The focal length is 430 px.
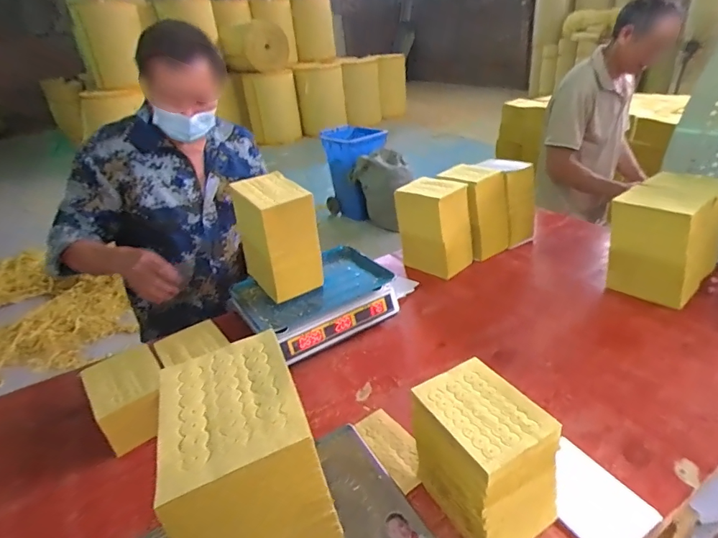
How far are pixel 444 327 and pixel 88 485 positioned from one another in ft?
2.216

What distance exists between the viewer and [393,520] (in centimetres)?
49.6

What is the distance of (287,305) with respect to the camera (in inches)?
35.95

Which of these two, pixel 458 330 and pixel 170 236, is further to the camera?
pixel 170 236

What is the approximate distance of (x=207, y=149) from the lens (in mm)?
1092

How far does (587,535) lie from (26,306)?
2647mm

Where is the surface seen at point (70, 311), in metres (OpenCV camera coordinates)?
(-1.499, 0.221, 2.327)

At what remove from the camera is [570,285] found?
1042 millimetres

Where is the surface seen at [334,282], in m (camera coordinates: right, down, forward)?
(-0.054, 0.030, 0.973)

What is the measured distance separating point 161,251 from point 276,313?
37.7cm

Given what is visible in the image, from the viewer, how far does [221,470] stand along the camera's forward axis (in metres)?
0.326

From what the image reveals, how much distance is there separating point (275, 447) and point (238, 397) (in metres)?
0.078

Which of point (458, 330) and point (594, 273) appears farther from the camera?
point (594, 273)

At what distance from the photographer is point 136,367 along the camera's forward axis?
2.759 feet

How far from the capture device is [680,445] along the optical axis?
627 mm

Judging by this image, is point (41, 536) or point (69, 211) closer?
point (41, 536)

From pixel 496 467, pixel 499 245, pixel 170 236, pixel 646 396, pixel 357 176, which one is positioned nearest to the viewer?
pixel 496 467

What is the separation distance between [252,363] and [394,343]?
1.706 ft

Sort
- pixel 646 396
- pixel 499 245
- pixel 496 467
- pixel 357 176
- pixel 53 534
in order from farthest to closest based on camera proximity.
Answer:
pixel 357 176
pixel 499 245
pixel 646 396
pixel 53 534
pixel 496 467

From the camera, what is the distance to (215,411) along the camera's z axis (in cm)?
38.5

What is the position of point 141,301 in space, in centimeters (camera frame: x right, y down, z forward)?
(-53.5, 8.0, 109.2)

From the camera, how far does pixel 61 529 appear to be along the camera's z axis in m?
0.624

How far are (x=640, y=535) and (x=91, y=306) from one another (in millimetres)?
2579
